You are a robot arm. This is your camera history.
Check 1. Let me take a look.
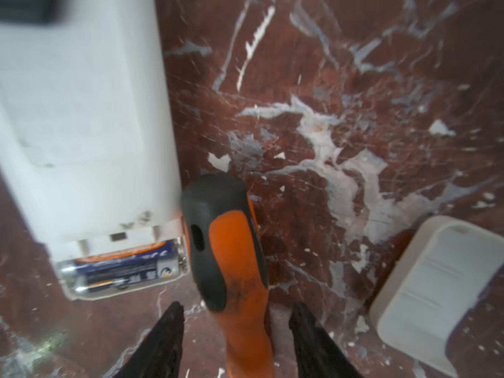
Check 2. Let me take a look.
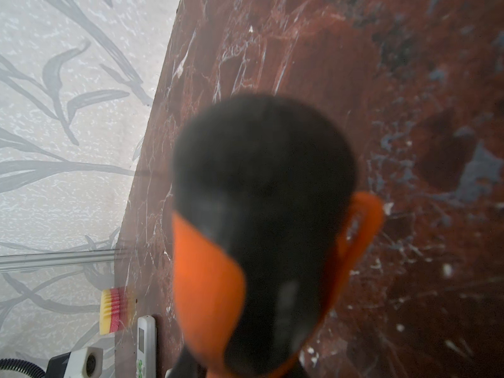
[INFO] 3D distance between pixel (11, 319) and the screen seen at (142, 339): 58.3cm.
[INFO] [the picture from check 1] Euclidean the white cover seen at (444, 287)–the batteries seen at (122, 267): 13.0cm.
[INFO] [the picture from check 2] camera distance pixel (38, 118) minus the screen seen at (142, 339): 9.7cm.
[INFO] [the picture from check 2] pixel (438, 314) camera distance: 7.4cm.
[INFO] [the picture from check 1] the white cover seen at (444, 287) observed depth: 9.4cm.
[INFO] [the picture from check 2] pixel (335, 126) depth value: 10.8cm.
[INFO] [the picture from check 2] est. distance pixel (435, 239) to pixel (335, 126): 5.9cm.
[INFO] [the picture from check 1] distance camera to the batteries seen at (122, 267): 7.9cm.
